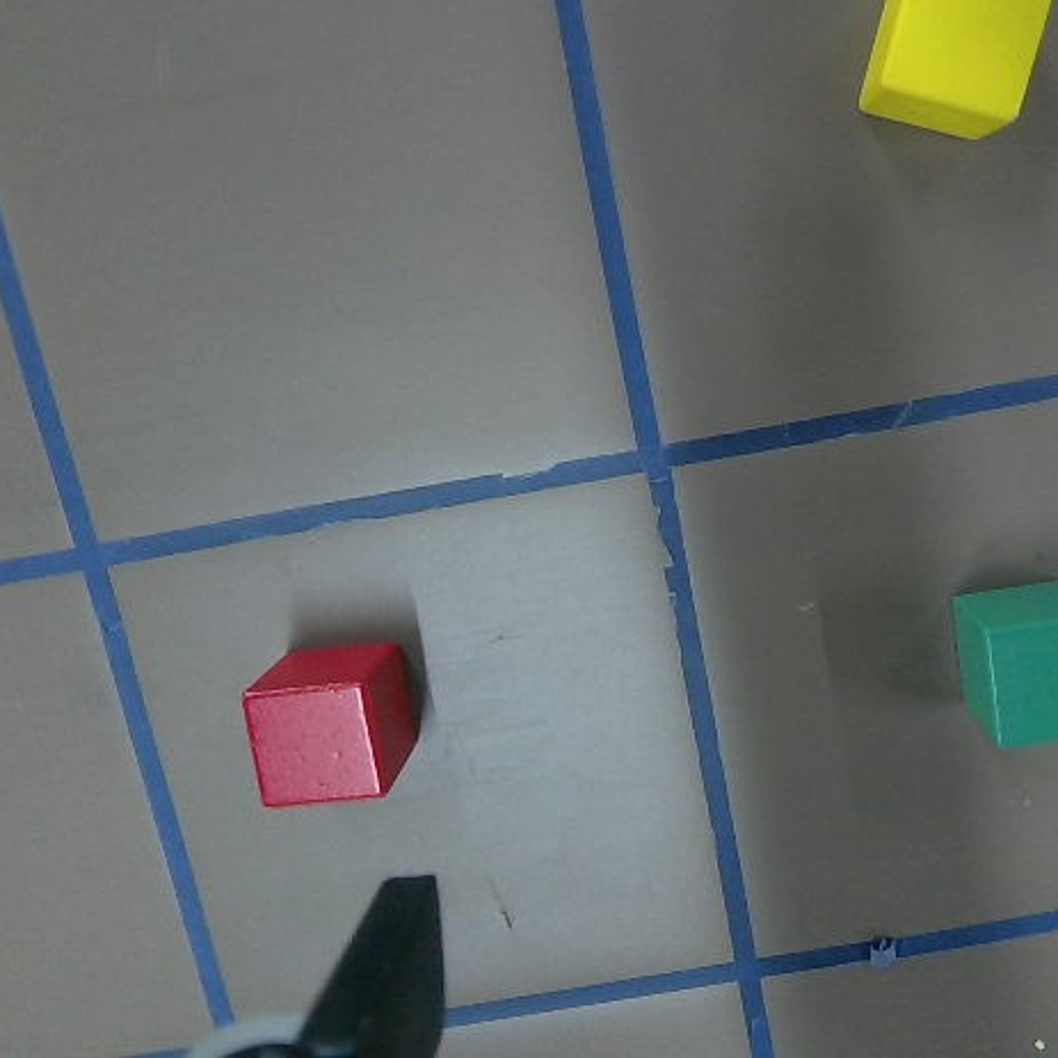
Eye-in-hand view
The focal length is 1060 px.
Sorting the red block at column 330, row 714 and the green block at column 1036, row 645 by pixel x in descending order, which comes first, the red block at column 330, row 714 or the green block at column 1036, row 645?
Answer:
the green block
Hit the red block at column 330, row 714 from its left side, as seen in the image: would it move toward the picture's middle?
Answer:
yes
